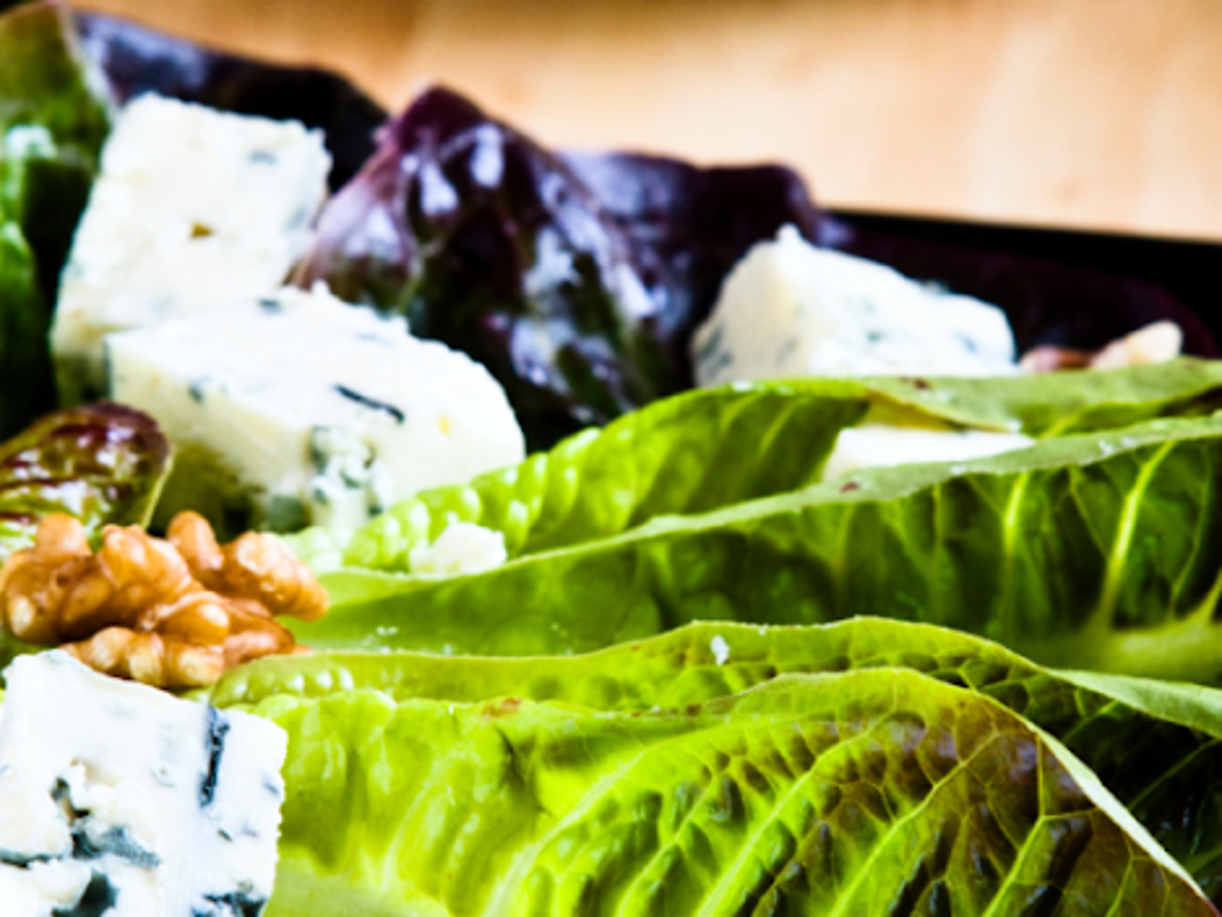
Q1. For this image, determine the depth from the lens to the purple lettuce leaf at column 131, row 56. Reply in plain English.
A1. The camera is 392 millimeters from the purple lettuce leaf at column 131, row 56.

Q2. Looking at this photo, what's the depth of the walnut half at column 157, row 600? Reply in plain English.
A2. I'd estimate 311 millimeters.

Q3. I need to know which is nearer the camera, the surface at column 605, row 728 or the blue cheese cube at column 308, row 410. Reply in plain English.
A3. Going with the surface at column 605, row 728.

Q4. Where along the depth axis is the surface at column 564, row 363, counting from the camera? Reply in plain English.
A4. The surface at column 564, row 363 sits about 366 millimeters away.

